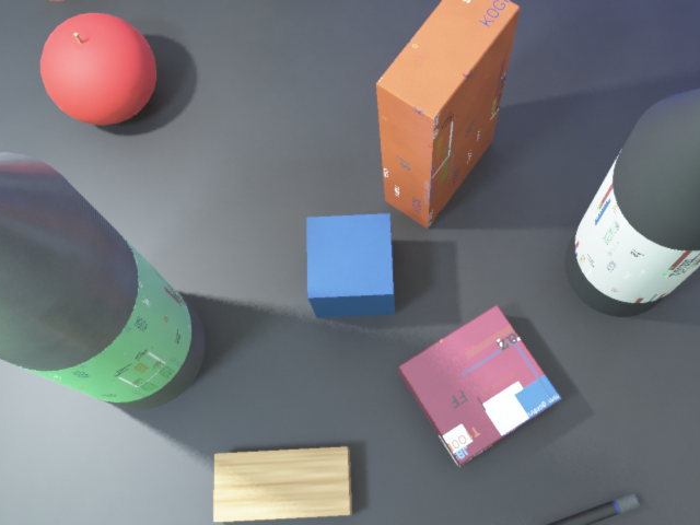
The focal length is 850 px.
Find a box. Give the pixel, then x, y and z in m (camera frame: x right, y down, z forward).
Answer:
(443,103), at (0.050, -0.085, 0.455)

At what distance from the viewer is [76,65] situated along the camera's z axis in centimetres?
59.7

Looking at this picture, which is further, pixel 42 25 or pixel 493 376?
pixel 42 25

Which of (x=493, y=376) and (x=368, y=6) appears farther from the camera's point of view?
(x=368, y=6)

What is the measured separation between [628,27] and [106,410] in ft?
1.585

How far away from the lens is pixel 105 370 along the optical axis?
474 millimetres

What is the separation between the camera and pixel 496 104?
568mm

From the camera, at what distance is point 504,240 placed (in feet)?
2.013

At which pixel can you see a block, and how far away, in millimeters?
(282, 485), 552 millimeters

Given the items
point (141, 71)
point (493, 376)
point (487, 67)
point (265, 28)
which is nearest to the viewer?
point (487, 67)

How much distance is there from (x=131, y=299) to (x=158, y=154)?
0.229 m

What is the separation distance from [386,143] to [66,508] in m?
0.323

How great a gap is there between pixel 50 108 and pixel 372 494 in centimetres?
38.1

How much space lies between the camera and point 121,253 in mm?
437

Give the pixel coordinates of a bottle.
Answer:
(698, 166)

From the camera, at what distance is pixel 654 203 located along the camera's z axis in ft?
1.372

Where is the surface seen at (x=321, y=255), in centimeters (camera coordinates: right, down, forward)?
(-1.9, -0.5, 56.1)

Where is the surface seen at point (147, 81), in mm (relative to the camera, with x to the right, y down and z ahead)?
(-146, -131, 623)

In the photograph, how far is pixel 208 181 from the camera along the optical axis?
643 millimetres

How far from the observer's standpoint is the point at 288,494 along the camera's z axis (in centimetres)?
54.9
